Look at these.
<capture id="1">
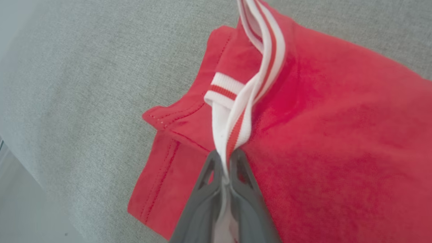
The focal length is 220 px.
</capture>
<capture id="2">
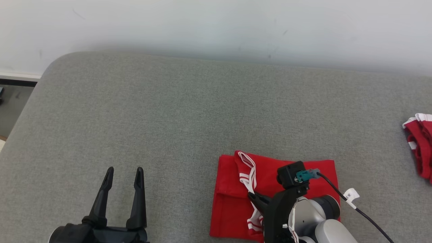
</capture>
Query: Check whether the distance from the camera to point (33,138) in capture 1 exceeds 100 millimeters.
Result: yep
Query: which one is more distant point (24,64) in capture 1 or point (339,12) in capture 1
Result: My answer is point (24,64) in capture 1.
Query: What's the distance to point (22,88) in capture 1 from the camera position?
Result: 323 millimeters, roughly.
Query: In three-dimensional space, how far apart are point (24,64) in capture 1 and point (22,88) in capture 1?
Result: About 47 millimeters, straight-line.
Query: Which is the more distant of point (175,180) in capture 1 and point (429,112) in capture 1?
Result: It would be point (175,180) in capture 1.
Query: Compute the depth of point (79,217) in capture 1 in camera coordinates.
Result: It's roughly 196 millimeters from the lens.
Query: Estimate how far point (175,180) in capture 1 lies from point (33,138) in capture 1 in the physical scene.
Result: Looks like 221 millimeters.
